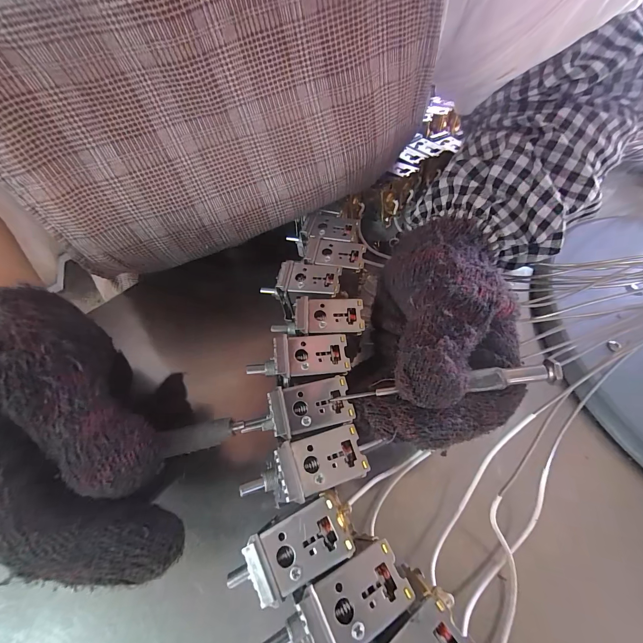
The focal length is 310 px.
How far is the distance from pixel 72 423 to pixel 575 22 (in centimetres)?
31.6

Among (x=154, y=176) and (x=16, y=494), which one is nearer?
(x=16, y=494)

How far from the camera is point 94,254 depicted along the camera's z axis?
0.624ft

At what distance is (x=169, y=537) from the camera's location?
0.118 metres

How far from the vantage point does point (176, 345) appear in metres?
0.280

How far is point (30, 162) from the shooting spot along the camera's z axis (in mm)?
145

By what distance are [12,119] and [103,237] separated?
6.1 centimetres

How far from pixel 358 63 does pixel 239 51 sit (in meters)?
0.061

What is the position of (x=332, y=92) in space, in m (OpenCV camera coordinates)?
(0.006, -0.126, 0.172)

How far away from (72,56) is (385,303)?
0.190 metres

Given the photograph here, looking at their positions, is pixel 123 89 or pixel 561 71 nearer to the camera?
pixel 123 89

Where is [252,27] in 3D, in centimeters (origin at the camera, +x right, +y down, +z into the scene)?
(-3.3, -13.8, 14.6)

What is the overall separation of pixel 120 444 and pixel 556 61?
30.7 cm

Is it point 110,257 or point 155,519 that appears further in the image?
point 110,257

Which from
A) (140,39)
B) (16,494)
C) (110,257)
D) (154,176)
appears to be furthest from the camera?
(110,257)

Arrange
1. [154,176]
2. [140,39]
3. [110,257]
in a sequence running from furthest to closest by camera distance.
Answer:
[110,257] > [154,176] > [140,39]

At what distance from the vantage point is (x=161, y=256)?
8.22 inches

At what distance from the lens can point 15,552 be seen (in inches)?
4.04

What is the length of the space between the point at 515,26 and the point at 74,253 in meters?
0.289

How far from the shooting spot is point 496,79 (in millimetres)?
210

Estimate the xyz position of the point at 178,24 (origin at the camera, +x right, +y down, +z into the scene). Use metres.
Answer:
(-0.062, -0.128, 0.134)

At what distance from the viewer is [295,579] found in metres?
0.116

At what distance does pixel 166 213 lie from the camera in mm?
182
